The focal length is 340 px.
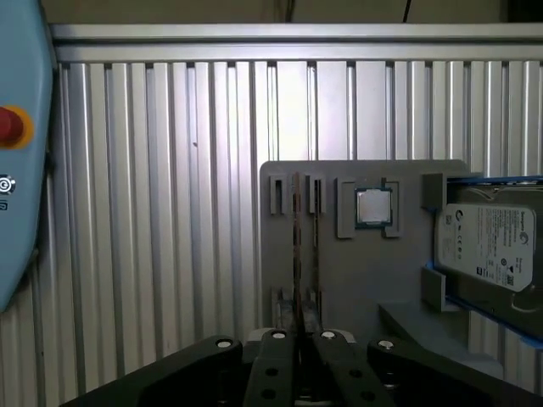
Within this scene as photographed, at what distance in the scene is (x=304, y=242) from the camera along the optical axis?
327 mm

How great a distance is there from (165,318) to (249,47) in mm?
280

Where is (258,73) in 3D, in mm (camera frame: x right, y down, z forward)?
(-13, -131, 328)

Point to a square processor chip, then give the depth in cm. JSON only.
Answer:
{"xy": [373, 207], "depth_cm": 31.7}

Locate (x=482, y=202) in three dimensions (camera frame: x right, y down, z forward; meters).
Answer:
(0.163, -0.004, 0.258)

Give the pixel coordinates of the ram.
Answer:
(298, 246)

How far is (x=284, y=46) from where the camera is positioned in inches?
12.89

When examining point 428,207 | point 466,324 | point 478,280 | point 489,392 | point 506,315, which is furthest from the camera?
point 466,324

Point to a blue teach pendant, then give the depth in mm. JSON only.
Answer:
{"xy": [18, 169], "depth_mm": 286}

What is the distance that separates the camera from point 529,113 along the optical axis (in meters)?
0.34

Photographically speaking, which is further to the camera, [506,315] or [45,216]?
[45,216]

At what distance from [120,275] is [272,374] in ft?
0.93

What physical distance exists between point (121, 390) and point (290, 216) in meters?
0.26

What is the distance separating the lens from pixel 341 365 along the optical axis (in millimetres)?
91

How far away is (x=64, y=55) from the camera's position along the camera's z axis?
321 mm

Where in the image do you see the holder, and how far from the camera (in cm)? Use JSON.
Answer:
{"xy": [373, 281], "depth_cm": 33.2}

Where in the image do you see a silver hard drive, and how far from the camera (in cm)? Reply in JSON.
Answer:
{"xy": [489, 246], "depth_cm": 25.3}

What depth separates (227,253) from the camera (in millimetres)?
332

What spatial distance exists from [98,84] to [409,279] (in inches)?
14.20

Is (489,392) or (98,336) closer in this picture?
(489,392)

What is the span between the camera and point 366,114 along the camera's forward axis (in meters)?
0.33

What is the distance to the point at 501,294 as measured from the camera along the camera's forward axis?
0.24 m
